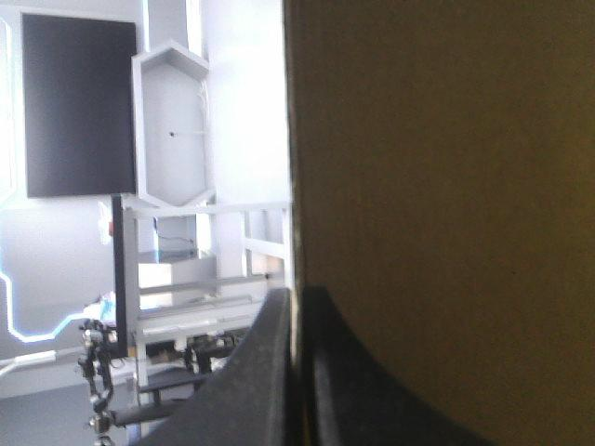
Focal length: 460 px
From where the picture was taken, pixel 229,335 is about 3.2 m away.
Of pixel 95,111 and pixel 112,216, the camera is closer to pixel 112,216.
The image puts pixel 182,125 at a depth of 5.4 m.
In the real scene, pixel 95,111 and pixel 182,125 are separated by 0.9 m, point to point.
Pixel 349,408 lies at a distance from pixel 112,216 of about 2.5 m.
